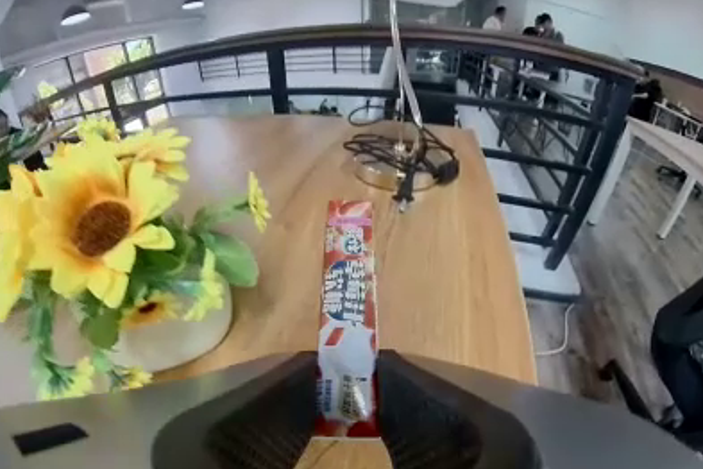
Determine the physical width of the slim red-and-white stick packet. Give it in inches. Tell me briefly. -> Around 1.0 inches across.
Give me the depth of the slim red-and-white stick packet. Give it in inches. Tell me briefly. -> Looks like 4.9 inches.
